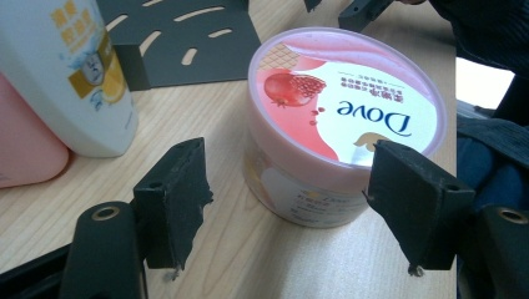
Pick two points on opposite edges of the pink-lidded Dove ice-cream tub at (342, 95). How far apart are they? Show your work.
Actual size ≈ 8.8 cm
Edge pixels: (248, 123), (443, 134)
Size in pixels = sqrt((443 - 248)^2 + (134 - 123)^2) = 195 px
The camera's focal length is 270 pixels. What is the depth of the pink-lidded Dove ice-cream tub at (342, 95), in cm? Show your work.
Distance from the camera = focal length * actual size / size in pixels = 270 * 8.8 / 195 = 12.2 cm
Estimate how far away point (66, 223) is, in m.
0.145
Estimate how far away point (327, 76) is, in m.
0.132
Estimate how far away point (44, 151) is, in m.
0.138
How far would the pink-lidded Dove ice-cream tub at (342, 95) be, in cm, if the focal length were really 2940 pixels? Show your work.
Distance from the camera = focal length * actual size / size in pixels = 2940 * 8.8 / 195 = 132.7 cm
